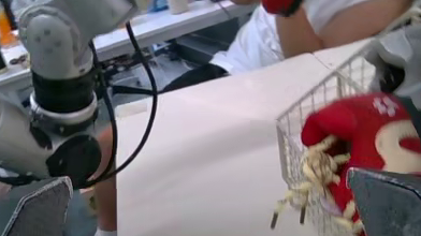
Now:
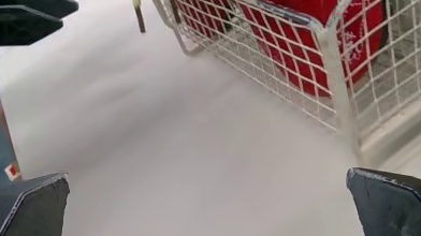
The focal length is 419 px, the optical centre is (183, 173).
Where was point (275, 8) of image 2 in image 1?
out of view
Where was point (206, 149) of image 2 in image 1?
out of view
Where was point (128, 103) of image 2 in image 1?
out of view
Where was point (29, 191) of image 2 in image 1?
on the gripper
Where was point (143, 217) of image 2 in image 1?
out of view
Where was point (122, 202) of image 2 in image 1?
out of view
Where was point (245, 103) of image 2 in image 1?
out of view
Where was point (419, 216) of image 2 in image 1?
on the gripper
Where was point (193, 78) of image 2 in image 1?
out of view
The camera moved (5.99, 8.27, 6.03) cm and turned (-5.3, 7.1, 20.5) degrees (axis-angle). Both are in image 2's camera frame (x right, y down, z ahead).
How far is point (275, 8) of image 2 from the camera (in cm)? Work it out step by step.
Same point in image 1: out of view, so can't triangulate
Depth: about 19.5 cm
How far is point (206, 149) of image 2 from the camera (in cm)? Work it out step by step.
Same point in image 1: out of view, so can't triangulate
Depth: about 30.8 cm
